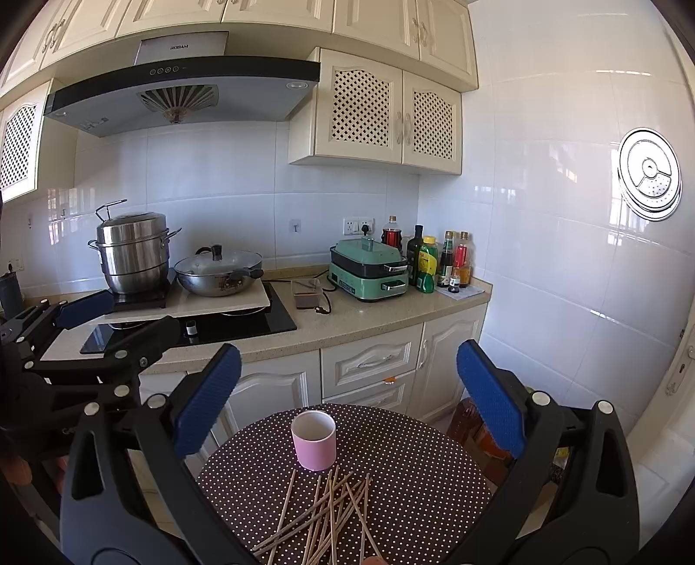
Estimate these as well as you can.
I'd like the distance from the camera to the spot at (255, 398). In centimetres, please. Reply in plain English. The depth of the spot at (255, 398) is 63.1 cm.
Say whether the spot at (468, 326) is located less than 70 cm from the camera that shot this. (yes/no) no
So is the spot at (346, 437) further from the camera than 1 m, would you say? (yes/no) no
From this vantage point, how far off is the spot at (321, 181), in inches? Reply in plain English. The spot at (321, 181) sits 42.4 in from the camera.
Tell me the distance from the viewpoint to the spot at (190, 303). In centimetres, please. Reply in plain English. The spot at (190, 303) has a depth from the camera of 66.4 cm.
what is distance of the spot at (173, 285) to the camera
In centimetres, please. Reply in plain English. The depth of the spot at (173, 285) is 76.3 cm.
